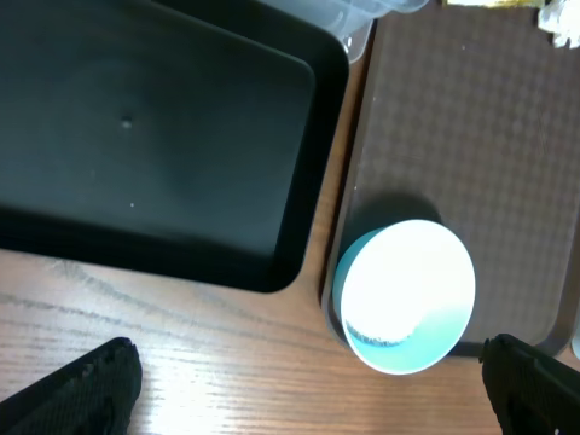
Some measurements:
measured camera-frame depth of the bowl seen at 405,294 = 33.0 cm
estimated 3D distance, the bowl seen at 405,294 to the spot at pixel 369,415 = 11.4 cm
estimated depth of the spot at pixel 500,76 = 36.0 cm
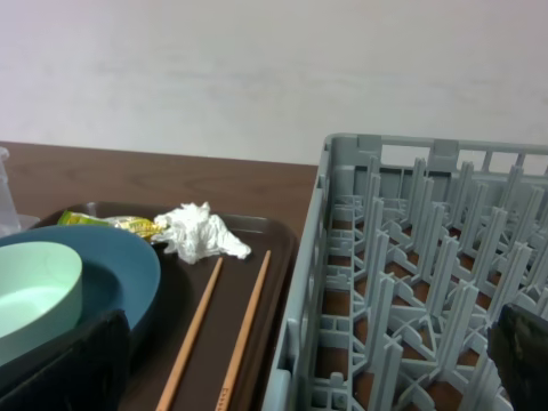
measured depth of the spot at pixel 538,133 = 51.4 cm
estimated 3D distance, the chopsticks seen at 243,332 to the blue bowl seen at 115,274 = 14.3 cm
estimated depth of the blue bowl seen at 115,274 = 36.5 cm
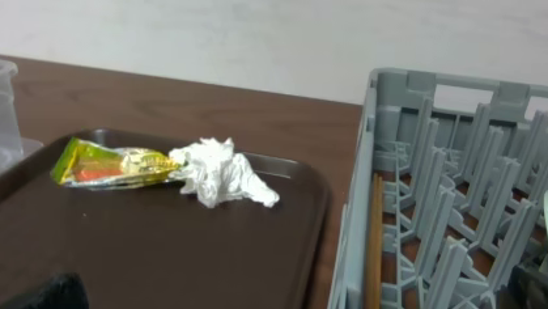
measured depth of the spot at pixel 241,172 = 40.3 cm
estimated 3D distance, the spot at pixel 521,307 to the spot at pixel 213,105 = 52.8 cm
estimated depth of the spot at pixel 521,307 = 8.8 cm
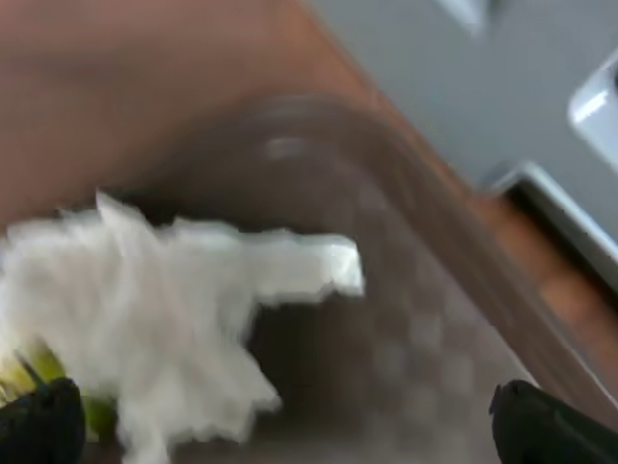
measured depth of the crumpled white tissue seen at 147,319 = 13.6 cm
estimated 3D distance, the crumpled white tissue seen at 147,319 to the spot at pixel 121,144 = 8.5 cm
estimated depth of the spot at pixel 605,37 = 12.3 cm
